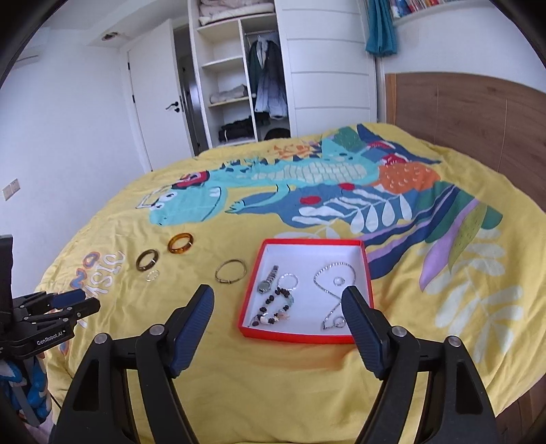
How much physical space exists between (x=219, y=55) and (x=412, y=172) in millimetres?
2070

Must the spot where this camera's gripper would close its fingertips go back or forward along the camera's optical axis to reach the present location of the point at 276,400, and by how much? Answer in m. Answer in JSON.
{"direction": "forward", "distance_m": 0.083}

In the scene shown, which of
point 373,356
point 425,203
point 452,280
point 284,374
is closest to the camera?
point 373,356

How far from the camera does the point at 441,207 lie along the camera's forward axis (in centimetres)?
41.1

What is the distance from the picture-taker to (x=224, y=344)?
0.977 feet

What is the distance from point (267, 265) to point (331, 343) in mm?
208

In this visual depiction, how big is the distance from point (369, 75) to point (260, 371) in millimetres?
1915

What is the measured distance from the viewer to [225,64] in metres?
1.35

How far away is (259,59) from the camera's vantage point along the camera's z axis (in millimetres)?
1275

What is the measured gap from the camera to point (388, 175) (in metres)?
0.64

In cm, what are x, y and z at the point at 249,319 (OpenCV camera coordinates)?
(-4.8, 14.5, 33.0)

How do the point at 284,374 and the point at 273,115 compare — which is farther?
the point at 273,115

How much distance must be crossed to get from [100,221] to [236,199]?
0.71 metres

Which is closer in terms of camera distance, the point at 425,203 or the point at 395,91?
the point at 425,203

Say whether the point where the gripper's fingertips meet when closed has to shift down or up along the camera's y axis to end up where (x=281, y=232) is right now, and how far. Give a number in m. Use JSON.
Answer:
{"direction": "up", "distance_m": 0.037}

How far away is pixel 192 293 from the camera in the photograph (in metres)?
0.40

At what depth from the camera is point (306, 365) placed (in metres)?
0.25

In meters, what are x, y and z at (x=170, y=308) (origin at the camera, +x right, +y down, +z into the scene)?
(-0.217, 0.152, 0.365)

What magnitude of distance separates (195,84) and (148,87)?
535 millimetres

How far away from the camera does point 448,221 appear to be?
377 mm

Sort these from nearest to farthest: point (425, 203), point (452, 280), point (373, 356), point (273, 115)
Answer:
1. point (373, 356)
2. point (452, 280)
3. point (425, 203)
4. point (273, 115)

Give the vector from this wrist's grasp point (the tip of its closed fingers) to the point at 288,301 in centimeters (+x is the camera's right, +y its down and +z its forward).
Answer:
(1.7, 8.4, 22.4)

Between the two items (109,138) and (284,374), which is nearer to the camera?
(284,374)

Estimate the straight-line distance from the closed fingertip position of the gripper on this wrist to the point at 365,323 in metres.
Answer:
0.06

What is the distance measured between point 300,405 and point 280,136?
6.735 feet

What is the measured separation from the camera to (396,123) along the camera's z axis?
115.3 cm

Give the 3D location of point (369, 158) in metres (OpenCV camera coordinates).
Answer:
(0.380, -0.308, 0.782)
